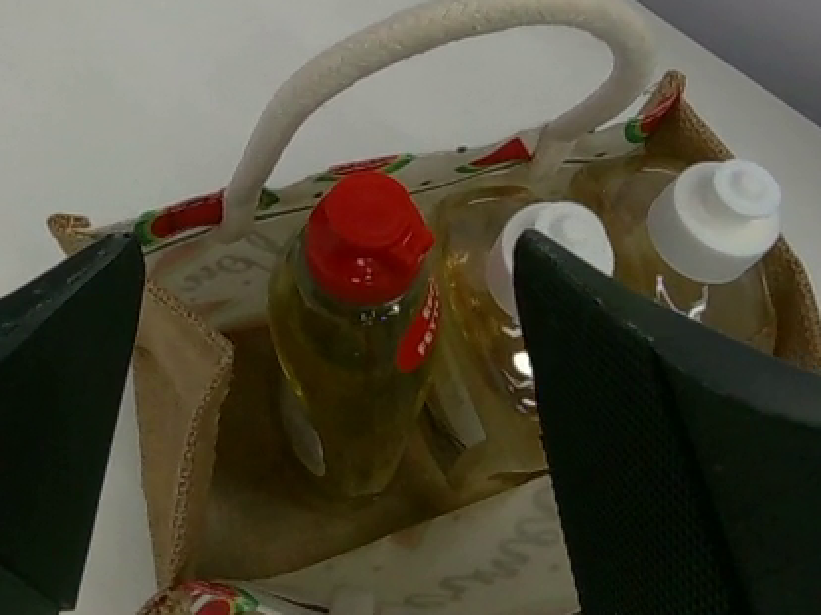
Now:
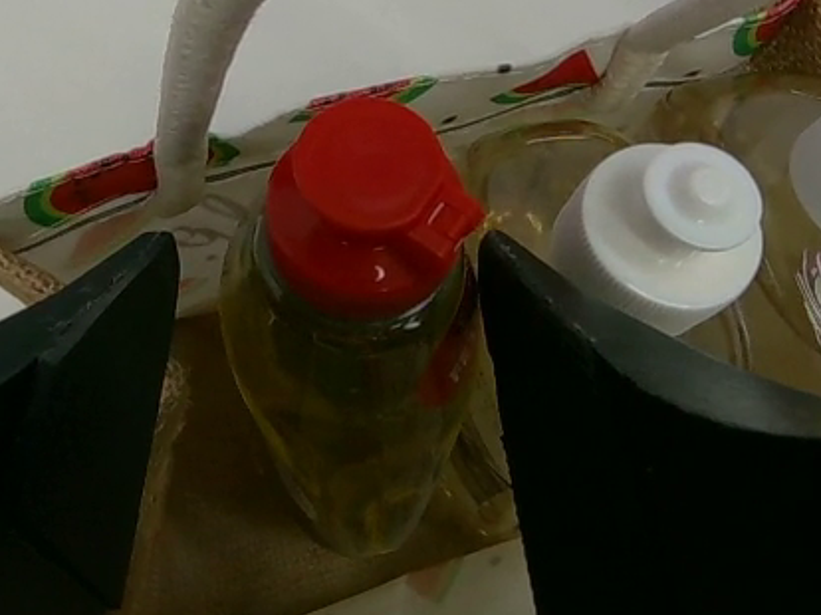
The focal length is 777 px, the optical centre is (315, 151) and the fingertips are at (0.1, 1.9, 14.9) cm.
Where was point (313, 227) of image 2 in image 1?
[335, 245]
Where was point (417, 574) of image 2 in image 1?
[398, 532]
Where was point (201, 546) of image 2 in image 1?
[230, 513]
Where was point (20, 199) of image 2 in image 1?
[133, 224]
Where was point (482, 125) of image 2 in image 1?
[450, 187]
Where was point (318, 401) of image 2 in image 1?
[332, 367]
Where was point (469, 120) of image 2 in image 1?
[440, 183]
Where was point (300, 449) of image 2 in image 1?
[318, 407]
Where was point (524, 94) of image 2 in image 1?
[478, 166]
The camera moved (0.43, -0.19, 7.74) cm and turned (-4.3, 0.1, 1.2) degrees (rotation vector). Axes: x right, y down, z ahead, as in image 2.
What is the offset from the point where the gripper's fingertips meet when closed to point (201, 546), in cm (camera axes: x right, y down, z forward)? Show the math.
In image 1: (230, 513)
Lens distortion: small
Corrected for the turn = (230, 513) rotated by (4.3, -0.1, -1.2) degrees = (238, 446)
Parallax in y = 446 - 546 = -100 px
Pixels from centre = 446 - 151 = 295 px
Depth = (focal length · move down - pixels from centre · move ahead) / parallax = (777 · (-0.19) - 295 · 7.74) / (-100) = (-147.63 - 2283.3) / (-100) = -2430.93 / (-100) = 24.3 cm
Right of the camera ≈ -3.6 cm
Down from the camera ≈ 12.5 cm
From the fingertips = (right, down, depth) - fingertips = (-3.6, 12.5, 24.3) - (0.1, 1.9, 14.9) = (-3.7, 10.6, 9.4) cm
Is that point where the fingertips would close? no
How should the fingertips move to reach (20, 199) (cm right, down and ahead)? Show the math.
In image 1: (133, 224)
Lens distortion: small
Corrected for the turn = (133, 224) rotated by (4.3, -0.1, -1.2) degrees = (133, 169)
Parallax in x = 133 - 20 = 113 px
Pixels from centre = 133 - 315 = -182 px
Depth = (focal length · move right - pixels from centre · move ahead) / parallax = (777 · 0.43 - (-182) · 7.74) / 113 = (334.11 - (-1408.68)) / 113 = 1742.79 / 113 = 15.4 cm
Right of the camera = (x - centre x) · depth / focal length = (20 - 315) · 15.4 / 777 = -5.8 cm
Down from the camera = (y - centre y) · depth / focal length = (199 - 151) · 15.4 / 777 = 1.0 cm
From the fingertips = (right, down, depth) - fingertips = (-5.8, 1.0, 15.4) - (0.1, 1.9, 14.9) = (-5.9, -0.9, 0.5) cm
Is that point where the fingertips would close? no
